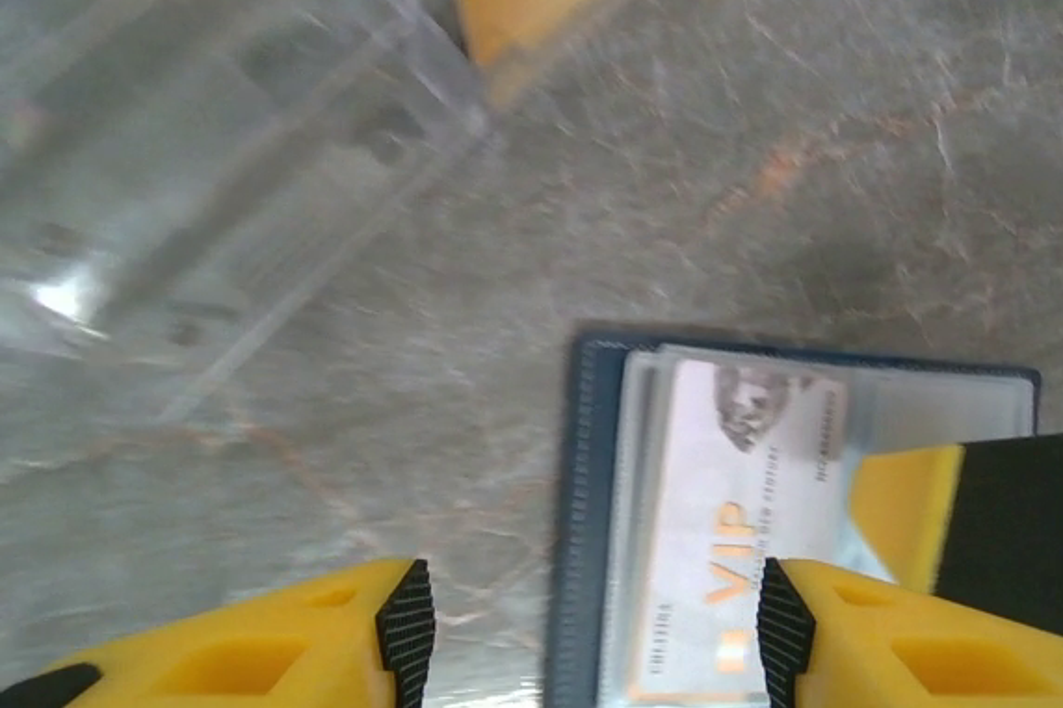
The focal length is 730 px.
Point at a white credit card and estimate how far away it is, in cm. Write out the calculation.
Pixel: (753, 487)
Edges: (721, 704), (763, 366)
Size in pixels = √((763 − 721)² + (704 − 366)²) = 341 px
True size ≈ 9.1 cm
Distance from the camera = focal length × true size ÷ size in pixels = 730 × 9.1 ÷ 341 = 19.5 cm
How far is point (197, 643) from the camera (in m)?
0.07
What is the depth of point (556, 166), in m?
0.19
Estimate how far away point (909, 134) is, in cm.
22.5
